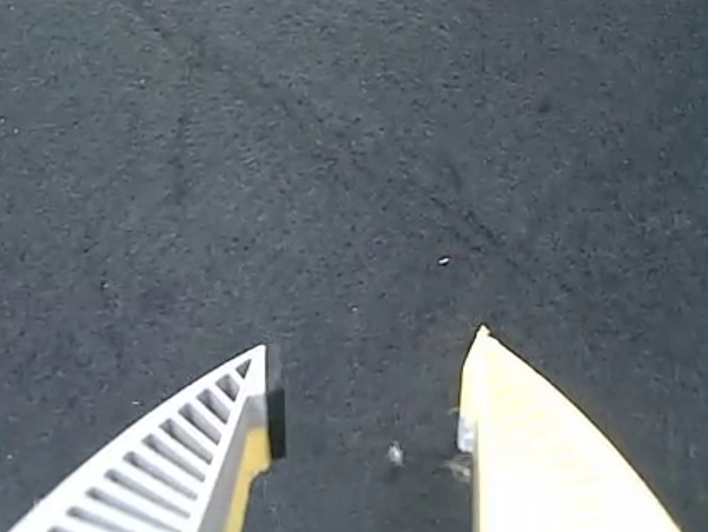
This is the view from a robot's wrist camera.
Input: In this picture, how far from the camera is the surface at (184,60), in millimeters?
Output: 246 mm
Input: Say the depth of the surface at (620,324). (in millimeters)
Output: 215 mm
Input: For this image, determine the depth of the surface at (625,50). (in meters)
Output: 0.270 m
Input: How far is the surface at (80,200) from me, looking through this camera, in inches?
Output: 8.5 in
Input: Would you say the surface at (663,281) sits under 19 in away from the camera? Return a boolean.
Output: True
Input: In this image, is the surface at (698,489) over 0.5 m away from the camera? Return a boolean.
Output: False
